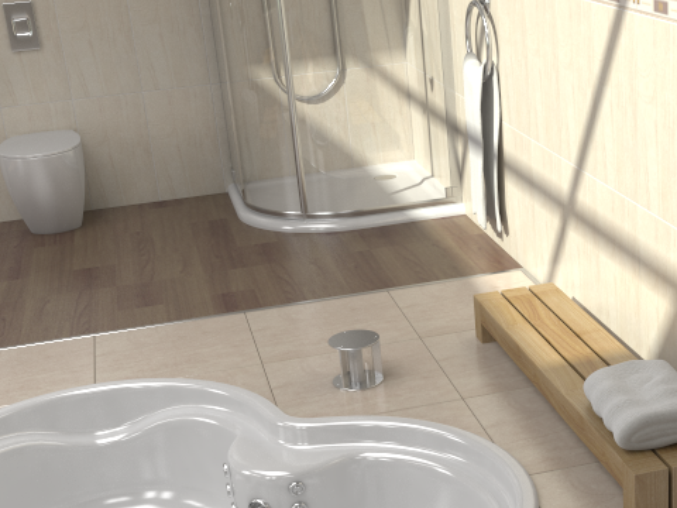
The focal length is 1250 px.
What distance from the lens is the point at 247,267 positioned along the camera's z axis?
15.8 feet

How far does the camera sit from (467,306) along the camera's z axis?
4.15 metres

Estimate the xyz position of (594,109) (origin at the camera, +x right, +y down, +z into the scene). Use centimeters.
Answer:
(73, -41, 355)

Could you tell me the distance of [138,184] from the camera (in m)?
5.87

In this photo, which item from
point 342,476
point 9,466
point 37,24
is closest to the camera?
point 342,476

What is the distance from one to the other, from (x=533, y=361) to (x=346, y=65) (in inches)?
80.5

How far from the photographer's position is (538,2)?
3918mm

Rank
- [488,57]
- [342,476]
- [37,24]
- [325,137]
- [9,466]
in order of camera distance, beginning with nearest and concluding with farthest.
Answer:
[342,476] → [9,466] → [488,57] → [325,137] → [37,24]

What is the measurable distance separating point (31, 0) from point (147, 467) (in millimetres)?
2582

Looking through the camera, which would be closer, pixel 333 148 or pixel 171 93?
pixel 333 148

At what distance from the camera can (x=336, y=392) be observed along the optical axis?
3.58 m

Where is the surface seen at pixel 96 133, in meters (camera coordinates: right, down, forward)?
(-1.07, -0.53, 5.77)

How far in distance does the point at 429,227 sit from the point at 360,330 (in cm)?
148

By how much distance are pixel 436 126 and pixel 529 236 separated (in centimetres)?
94

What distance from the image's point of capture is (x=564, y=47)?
373 centimetres

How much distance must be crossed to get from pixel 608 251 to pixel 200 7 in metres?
2.74

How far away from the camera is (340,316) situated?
419 centimetres

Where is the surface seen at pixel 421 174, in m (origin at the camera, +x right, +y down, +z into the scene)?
(0.34, -0.33, 5.17)

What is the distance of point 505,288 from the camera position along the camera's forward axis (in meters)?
4.29

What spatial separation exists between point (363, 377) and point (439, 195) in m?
1.75

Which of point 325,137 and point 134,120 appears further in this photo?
point 134,120

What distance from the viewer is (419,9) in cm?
498

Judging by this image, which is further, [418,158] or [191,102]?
[191,102]
